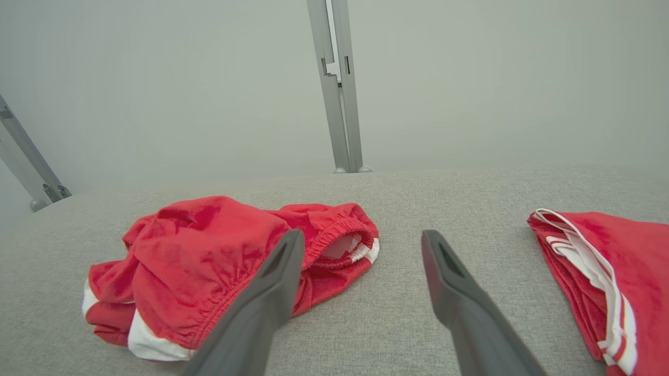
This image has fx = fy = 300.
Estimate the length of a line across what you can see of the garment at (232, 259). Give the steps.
Real size: about 23.9 cm
Edges: (86, 319), (361, 208)
Apparent size = sqrt((361 - 86)^2 + (319 - 208)^2) = 297 px
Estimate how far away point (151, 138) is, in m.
0.828
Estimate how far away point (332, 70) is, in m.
0.656
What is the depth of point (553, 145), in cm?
67.6
